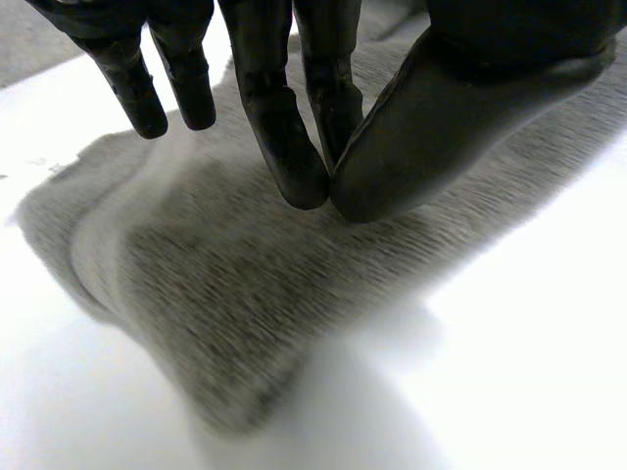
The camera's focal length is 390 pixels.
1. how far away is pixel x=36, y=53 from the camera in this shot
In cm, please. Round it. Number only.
54
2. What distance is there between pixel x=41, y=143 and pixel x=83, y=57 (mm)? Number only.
245
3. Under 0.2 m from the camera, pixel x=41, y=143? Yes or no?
No.
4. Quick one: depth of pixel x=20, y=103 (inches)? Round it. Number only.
19
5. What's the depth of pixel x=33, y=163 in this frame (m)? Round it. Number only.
0.36
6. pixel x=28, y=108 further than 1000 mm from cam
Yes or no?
No.
